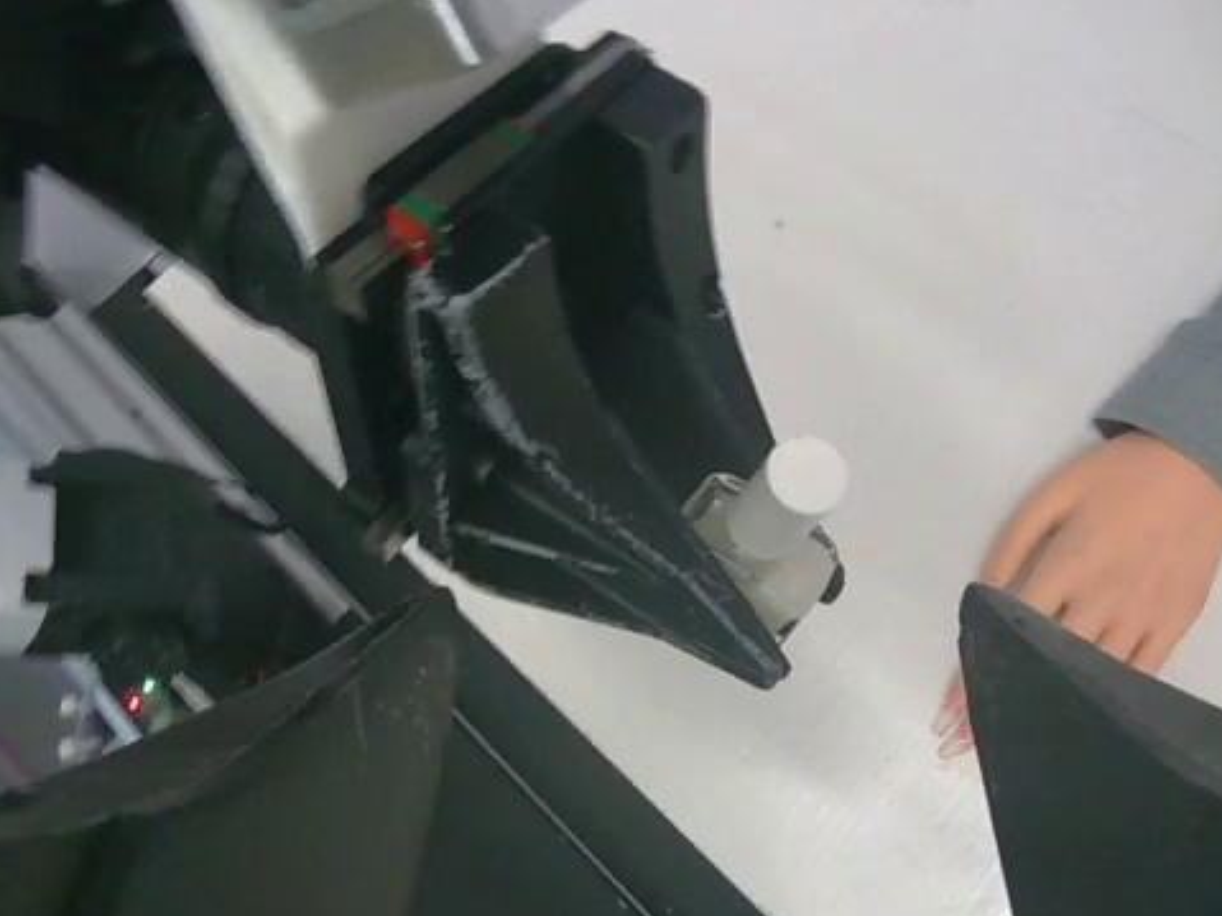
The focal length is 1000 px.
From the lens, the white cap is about 18.0 cm away.
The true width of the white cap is 1.4 cm.
